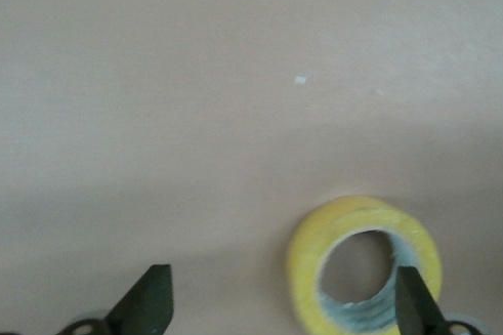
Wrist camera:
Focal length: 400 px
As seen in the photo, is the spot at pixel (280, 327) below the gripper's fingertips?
Yes.
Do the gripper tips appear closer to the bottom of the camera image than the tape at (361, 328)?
No.
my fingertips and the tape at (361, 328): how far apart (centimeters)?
Distance is 17.0 cm.
